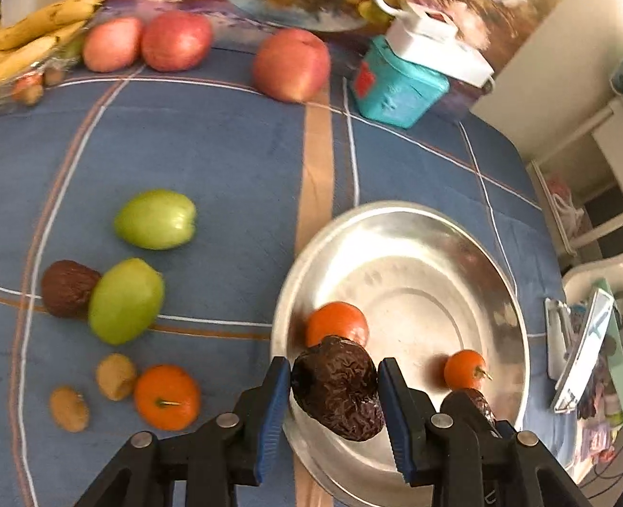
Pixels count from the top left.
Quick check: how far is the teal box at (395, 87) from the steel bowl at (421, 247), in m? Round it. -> 0.16
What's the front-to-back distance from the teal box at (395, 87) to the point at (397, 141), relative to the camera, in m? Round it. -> 0.04
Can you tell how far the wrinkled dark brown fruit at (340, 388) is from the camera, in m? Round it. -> 0.11
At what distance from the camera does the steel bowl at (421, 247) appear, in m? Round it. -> 0.23
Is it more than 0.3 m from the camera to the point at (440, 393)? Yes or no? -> no
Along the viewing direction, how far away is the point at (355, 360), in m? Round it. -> 0.11
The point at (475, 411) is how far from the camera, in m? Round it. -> 0.12
